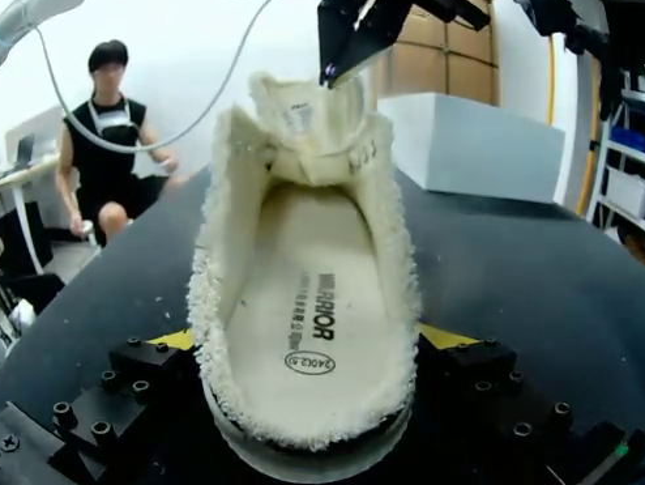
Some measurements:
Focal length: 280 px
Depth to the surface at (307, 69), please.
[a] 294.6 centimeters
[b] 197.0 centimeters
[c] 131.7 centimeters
[c]
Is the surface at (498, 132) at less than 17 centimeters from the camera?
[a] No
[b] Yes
[a]
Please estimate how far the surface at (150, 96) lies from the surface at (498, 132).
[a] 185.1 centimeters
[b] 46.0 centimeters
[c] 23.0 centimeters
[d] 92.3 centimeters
[a]
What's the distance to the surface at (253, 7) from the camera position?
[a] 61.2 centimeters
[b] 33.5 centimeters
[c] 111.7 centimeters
[c]
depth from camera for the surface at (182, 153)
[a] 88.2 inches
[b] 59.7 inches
[b]
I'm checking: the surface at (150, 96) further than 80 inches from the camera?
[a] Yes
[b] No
[b]
